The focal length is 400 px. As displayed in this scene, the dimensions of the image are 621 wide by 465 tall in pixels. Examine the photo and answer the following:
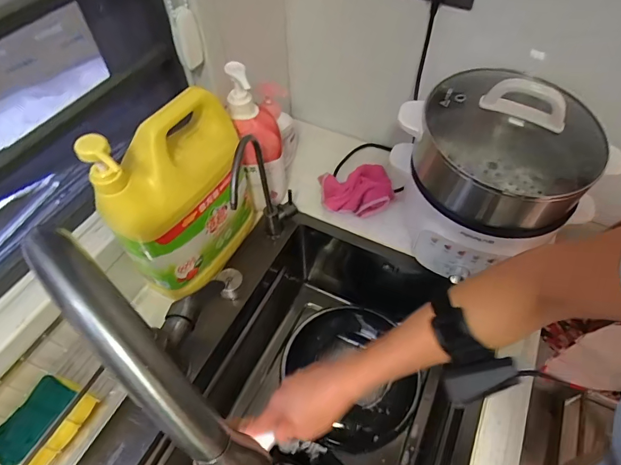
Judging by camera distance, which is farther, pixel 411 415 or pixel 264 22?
pixel 264 22

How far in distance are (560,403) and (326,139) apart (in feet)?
3.69

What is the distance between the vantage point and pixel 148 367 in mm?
225

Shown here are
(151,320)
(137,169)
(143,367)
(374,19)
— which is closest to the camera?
(143,367)

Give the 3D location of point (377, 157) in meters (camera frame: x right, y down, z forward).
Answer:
(0.147, -0.164, 0.862)

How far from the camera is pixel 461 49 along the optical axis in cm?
73.3

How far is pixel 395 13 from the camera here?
674mm

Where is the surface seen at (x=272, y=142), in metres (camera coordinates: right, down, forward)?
(-0.058, -0.142, 0.636)

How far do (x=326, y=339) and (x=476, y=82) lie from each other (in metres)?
0.56

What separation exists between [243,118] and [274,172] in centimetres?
11.8

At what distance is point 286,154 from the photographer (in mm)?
795

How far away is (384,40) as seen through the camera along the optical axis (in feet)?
2.54

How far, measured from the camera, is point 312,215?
0.76 meters

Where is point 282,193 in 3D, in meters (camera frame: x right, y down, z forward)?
(-0.050, -0.072, 0.746)

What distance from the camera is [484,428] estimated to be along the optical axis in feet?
1.70

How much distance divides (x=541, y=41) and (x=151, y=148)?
0.69 m

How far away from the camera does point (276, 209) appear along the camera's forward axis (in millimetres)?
695

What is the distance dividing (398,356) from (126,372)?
0.27 metres

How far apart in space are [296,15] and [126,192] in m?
0.56

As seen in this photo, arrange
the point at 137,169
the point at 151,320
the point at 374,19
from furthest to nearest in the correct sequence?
1. the point at 374,19
2. the point at 151,320
3. the point at 137,169

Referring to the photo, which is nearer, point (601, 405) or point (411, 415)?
point (411, 415)

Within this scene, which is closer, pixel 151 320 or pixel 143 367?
pixel 143 367

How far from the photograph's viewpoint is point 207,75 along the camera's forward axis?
0.63m
